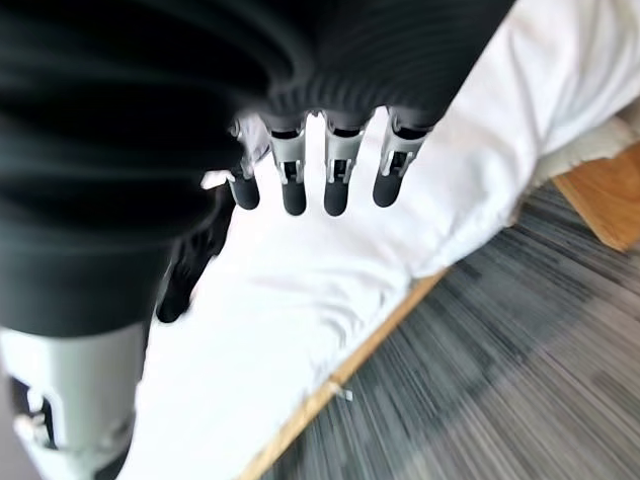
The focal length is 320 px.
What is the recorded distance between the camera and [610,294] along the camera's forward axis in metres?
0.544

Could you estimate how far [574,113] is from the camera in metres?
0.362

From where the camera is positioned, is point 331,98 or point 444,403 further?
point 444,403

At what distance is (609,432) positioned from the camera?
0.457 m

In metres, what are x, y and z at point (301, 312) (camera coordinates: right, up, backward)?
(-0.026, -0.102, -0.441)

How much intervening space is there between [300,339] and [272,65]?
0.428m

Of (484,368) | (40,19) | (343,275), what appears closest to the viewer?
(40,19)

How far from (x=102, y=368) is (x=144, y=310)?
0.049 feet

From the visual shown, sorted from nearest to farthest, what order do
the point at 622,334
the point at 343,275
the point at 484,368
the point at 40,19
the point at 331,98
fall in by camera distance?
the point at 40,19 → the point at 331,98 → the point at 343,275 → the point at 622,334 → the point at 484,368

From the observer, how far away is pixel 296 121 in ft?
0.420

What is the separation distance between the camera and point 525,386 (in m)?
0.575

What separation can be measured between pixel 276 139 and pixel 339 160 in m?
0.033

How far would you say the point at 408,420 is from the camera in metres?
0.719

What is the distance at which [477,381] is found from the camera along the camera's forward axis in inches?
25.39

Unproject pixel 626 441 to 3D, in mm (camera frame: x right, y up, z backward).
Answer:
(422, -277, -437)

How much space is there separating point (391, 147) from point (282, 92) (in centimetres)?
8.0

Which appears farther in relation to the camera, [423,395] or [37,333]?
[423,395]

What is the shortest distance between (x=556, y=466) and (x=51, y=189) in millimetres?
689

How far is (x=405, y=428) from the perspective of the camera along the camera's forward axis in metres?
0.713

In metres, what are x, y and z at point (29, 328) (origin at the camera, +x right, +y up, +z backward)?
(-0.056, -0.017, -0.059)

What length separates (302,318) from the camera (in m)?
0.444

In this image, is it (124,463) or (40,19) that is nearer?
(40,19)

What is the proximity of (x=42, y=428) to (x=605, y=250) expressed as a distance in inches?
30.19
